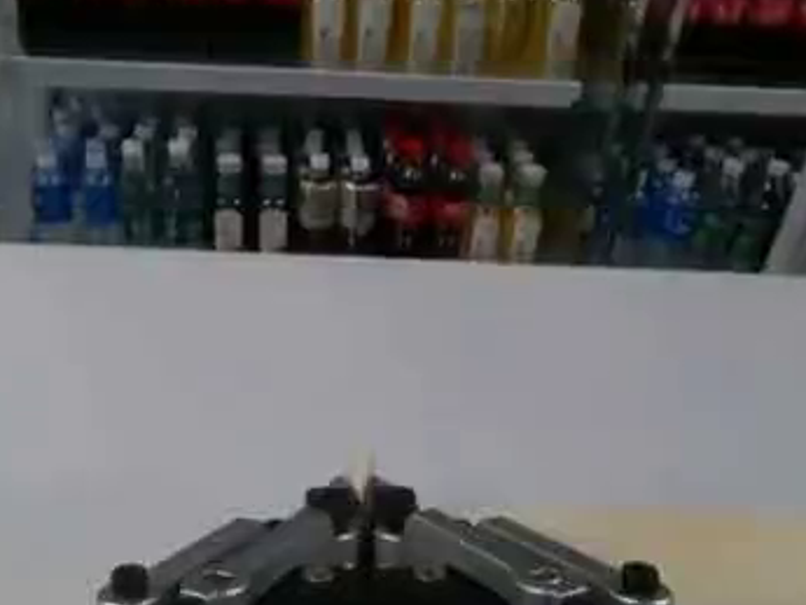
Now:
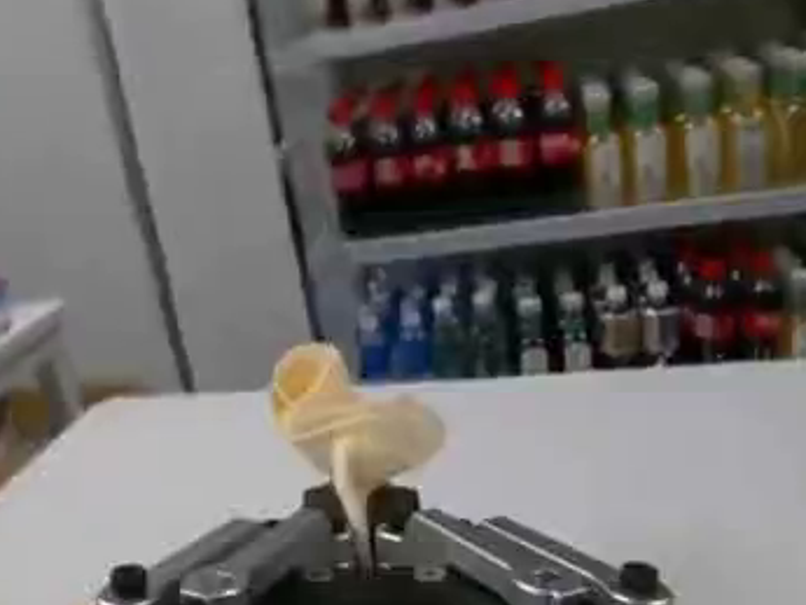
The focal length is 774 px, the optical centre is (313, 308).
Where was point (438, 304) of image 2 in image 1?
[128, 148]
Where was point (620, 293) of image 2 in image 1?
[323, 161]
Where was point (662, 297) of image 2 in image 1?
[363, 172]
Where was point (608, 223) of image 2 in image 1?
[320, 83]
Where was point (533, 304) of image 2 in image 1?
[234, 162]
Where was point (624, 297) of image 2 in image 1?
[327, 167]
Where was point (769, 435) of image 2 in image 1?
[444, 353]
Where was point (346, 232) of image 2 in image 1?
[24, 44]
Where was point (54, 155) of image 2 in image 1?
out of view
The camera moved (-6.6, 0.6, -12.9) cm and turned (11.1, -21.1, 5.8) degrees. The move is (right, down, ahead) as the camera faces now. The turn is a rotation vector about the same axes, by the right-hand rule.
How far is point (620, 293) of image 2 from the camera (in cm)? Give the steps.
Same point in image 1: (323, 161)
Lens distortion: small
With the camera's turn undone = (323, 161) rotated by (-11.1, 21.1, -5.8) degrees = (612, 294)
Disparity in x = 612 - 620 = -8 px, too small to triangulate
Depth by eye ~ 130.8 cm
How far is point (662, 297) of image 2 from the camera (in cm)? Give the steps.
Same point in image 1: (363, 172)
Lens distortion: small
With the camera's turn undone = (363, 172) rotated by (-11.1, 21.1, -5.8) degrees = (659, 299)
Disparity in x = 659 - 662 = -3 px, too small to triangulate
Depth by eye ~ 128.2 cm
